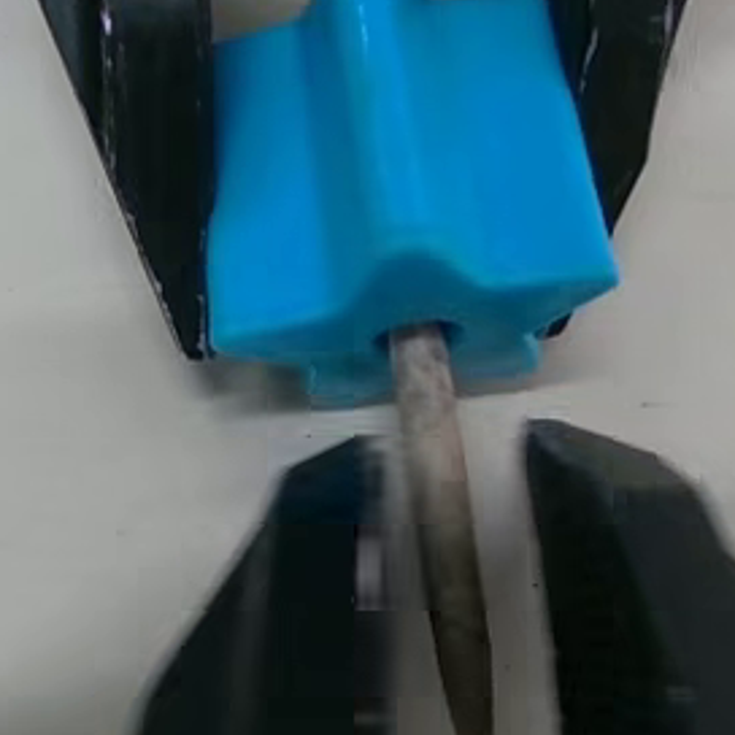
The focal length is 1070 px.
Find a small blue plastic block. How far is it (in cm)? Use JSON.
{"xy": [403, 179], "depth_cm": 8.4}
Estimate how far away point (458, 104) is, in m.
0.093
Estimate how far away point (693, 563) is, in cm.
7.2
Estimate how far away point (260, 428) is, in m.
0.110
